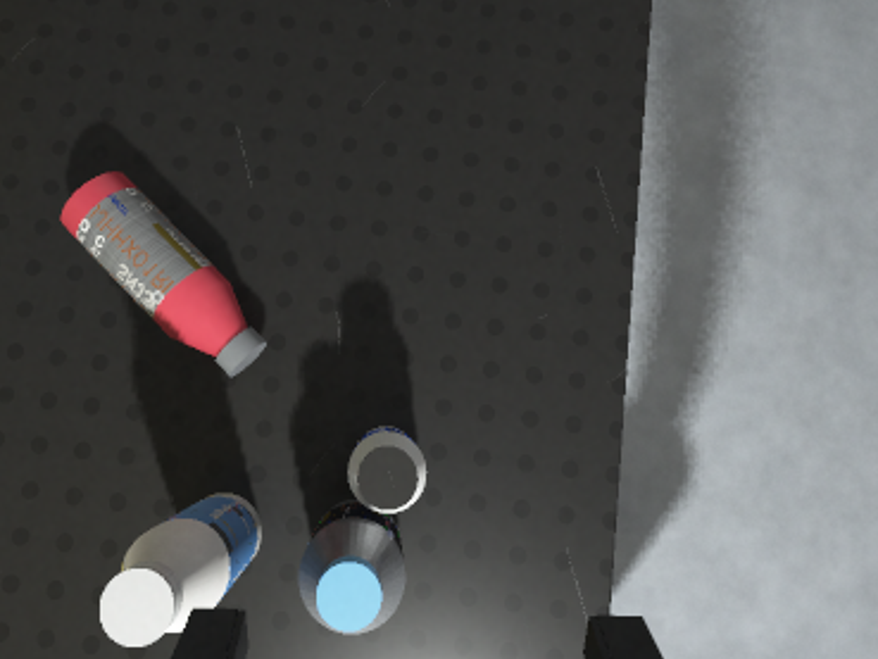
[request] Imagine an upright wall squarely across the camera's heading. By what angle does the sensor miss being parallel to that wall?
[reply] 83°.
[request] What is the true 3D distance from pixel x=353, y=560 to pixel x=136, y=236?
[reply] 0.22 m.
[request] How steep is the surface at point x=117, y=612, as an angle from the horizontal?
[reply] 0°.
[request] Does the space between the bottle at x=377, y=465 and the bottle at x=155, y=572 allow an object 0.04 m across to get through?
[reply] Yes.
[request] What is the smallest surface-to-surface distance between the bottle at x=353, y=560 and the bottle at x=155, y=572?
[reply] 0.03 m.
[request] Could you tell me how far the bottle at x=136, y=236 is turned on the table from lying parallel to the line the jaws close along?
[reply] 44°.
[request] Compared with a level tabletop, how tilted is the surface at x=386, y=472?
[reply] 0°.
